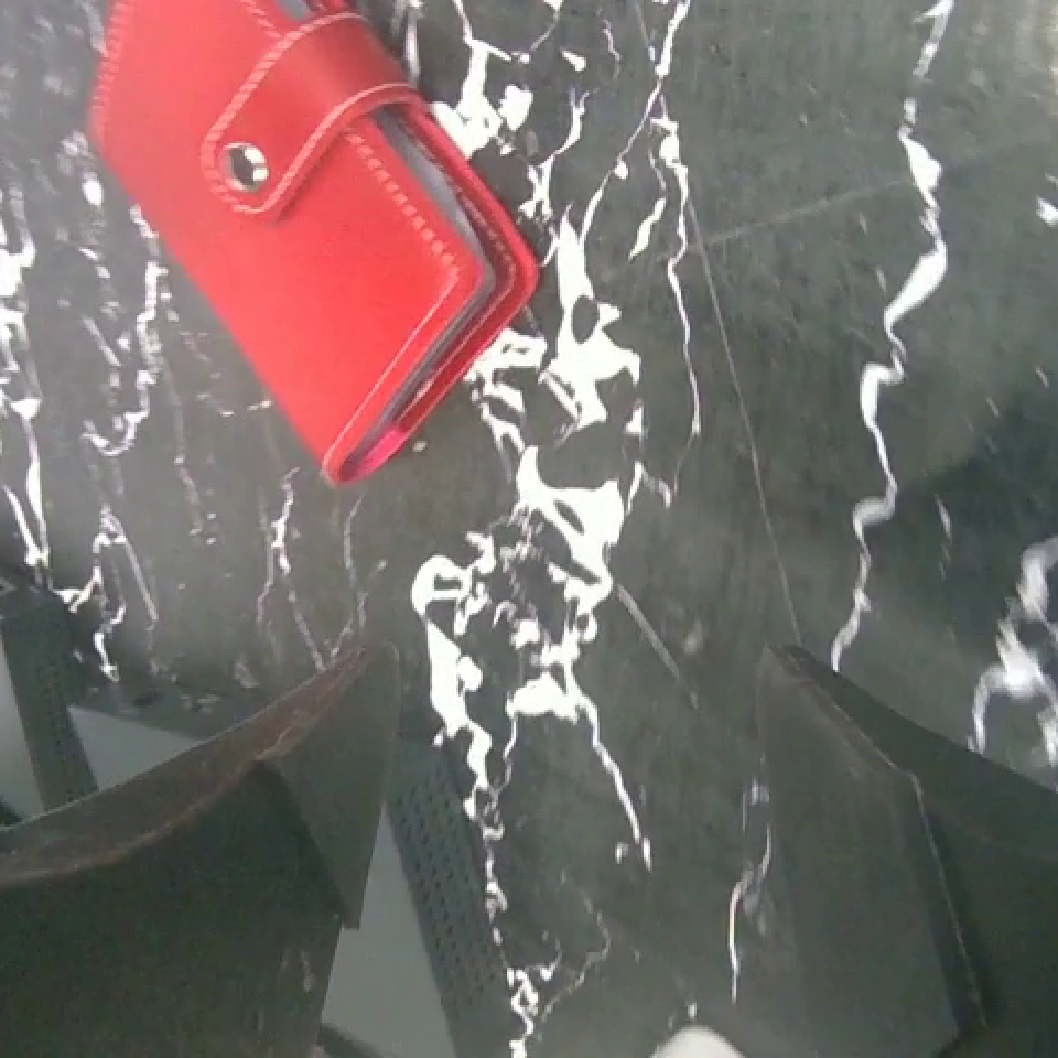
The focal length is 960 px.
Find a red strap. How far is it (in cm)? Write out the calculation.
Pixel: (329, 76)
Opposite edges: (255, 68), (328, 148)
Size in pixels = √((328 − 255)² + (148 − 68)²) = 108 px
Actual size ≈ 2.2 cm
Depth = focal length × actual size / size in pixels = 960 × 2.2 / 108 = 19.6 cm
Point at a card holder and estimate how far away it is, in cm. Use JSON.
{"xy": [336, 230], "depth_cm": 18.8}
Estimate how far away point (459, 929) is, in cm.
26.5
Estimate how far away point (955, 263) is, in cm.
14.7
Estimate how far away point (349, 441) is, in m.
0.212
